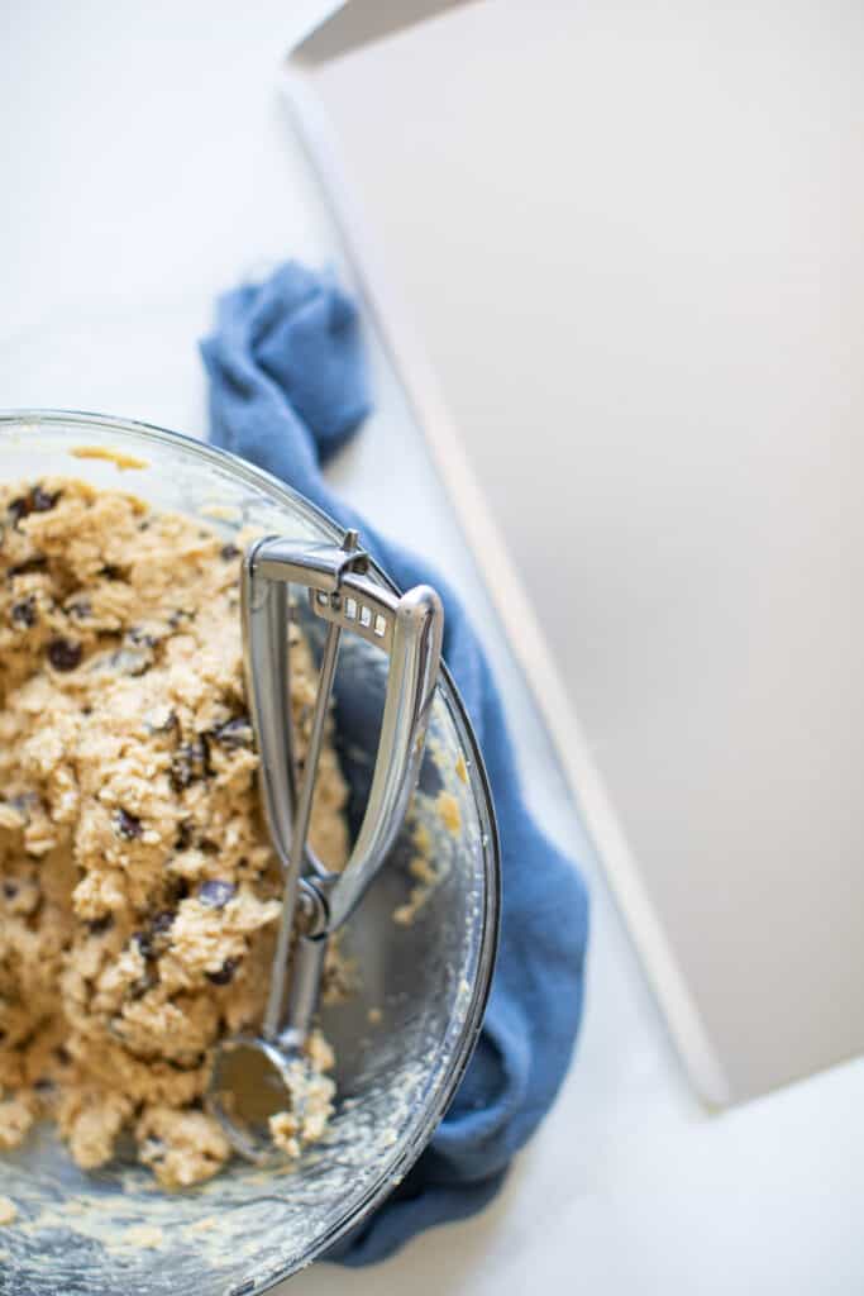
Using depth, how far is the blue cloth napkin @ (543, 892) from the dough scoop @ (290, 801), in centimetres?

9.6 cm.

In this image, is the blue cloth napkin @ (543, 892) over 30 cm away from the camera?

Yes.

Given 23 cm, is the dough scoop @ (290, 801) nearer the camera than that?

No.

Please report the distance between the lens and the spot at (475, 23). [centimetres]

61.2 cm.

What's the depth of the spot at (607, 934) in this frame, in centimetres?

63.6 cm.

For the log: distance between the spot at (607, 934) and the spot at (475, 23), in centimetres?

32.1 cm.

